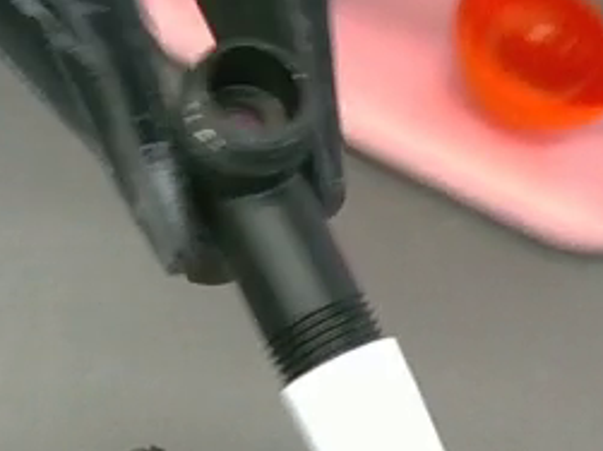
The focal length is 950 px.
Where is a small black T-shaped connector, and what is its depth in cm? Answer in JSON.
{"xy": [251, 130], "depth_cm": 15.8}
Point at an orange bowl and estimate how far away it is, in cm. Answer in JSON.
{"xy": [546, 63], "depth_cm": 57.4}
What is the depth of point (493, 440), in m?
0.497
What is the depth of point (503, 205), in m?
0.555
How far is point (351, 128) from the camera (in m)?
0.536
